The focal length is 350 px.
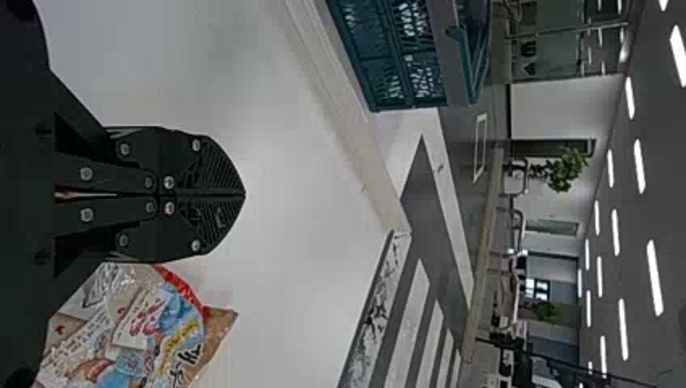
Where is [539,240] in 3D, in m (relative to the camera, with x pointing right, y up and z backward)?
(6.965, -1.740, -12.748)

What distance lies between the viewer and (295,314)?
417mm

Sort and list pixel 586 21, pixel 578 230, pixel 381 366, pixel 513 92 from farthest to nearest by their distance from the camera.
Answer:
pixel 578 230 → pixel 513 92 → pixel 586 21 → pixel 381 366

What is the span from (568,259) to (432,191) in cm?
1184.5

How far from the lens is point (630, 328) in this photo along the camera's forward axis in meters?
6.56

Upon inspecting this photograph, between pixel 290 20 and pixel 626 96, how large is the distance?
9.87 meters

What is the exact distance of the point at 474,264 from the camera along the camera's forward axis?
638.4 cm

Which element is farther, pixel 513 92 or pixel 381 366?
pixel 513 92

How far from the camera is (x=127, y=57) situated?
9.30 inches

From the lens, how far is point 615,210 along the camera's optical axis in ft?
27.05

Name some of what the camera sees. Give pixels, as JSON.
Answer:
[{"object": "snack bag", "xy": [146, 335]}]

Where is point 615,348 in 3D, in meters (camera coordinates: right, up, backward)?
(5.769, -3.376, -7.524)

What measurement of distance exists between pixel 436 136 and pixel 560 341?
1211.9 cm

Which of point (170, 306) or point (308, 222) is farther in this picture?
point (308, 222)

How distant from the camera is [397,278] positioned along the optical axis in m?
2.85

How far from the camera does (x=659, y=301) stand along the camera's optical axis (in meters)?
5.24

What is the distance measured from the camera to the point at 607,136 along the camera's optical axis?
895.1cm

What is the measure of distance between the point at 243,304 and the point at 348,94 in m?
0.27
